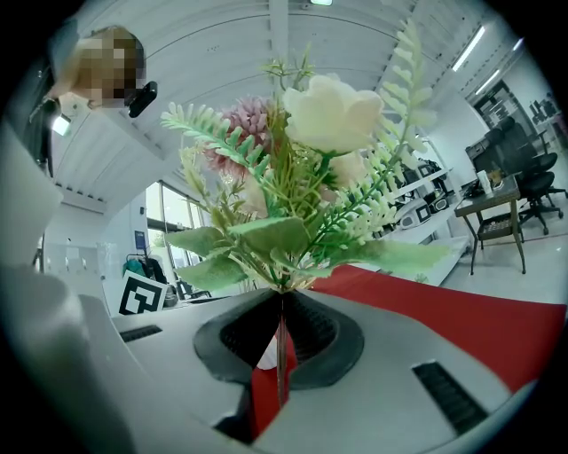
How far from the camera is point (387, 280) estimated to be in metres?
0.320

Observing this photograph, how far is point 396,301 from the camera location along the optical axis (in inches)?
8.67

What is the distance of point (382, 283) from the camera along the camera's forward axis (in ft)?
1.053
